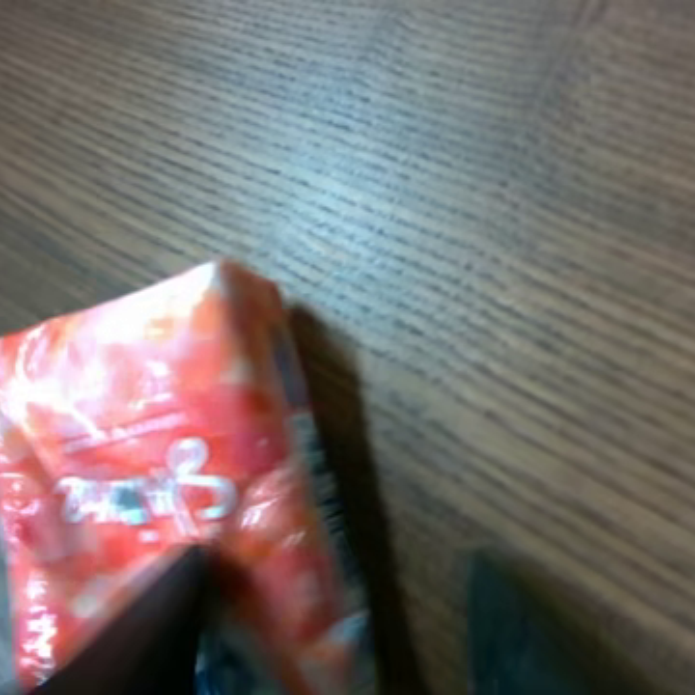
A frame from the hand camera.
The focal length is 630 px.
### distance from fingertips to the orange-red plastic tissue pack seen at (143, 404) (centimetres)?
Roughly 3.9 cm

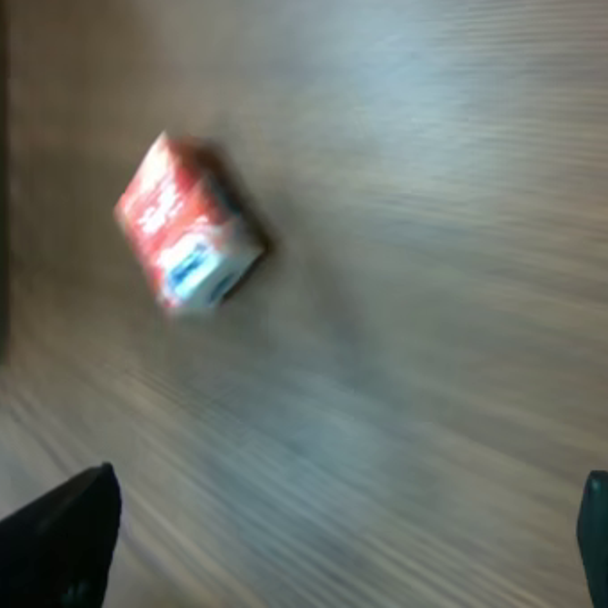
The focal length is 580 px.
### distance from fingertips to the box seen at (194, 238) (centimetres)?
Roughly 19.3 cm

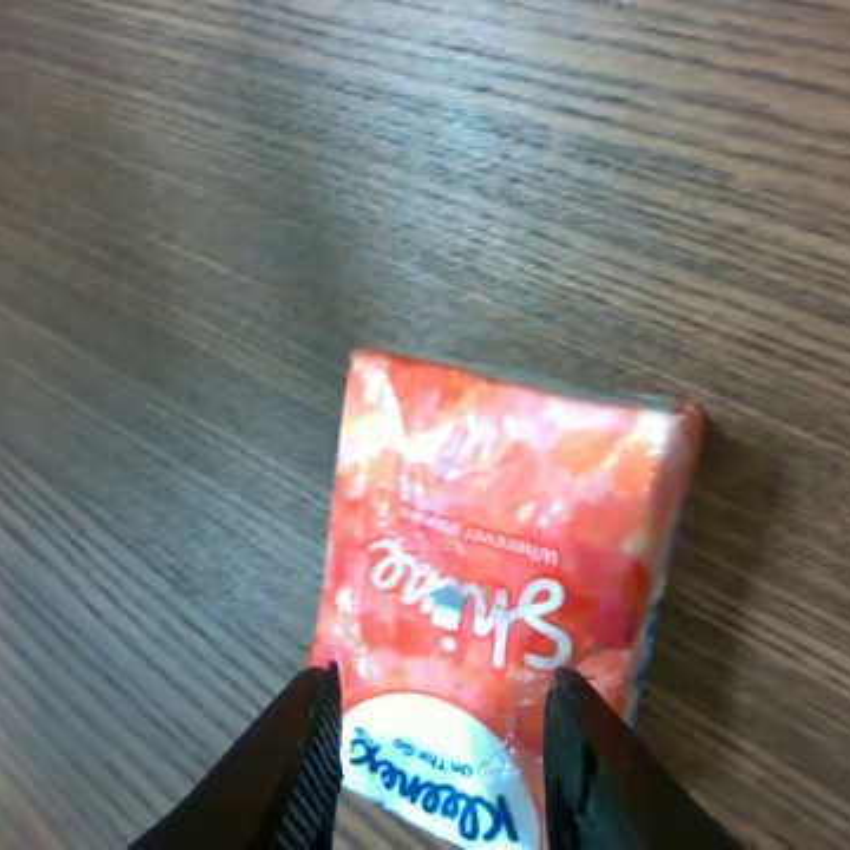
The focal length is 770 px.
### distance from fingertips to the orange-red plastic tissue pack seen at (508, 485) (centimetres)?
Roughly 3.0 cm

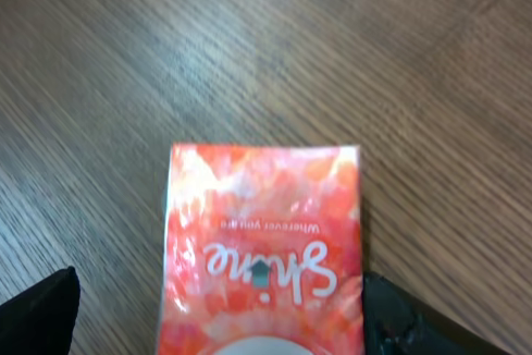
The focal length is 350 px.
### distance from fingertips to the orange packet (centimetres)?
Roughly 1.5 cm

